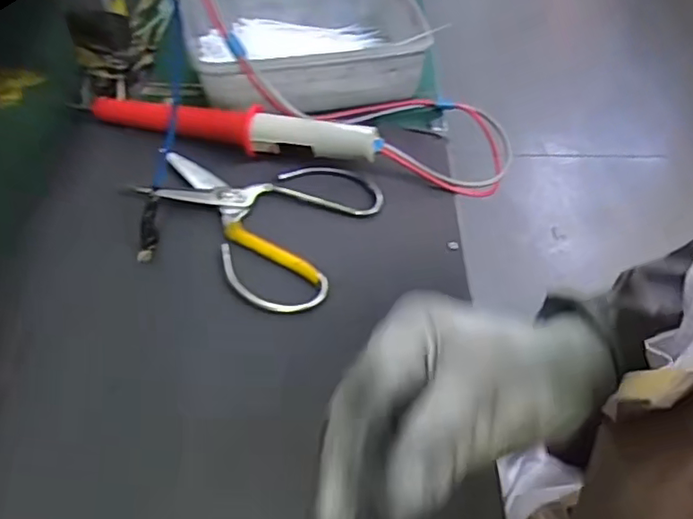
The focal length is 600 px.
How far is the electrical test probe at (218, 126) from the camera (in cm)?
52.6
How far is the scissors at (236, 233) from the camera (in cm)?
48.9
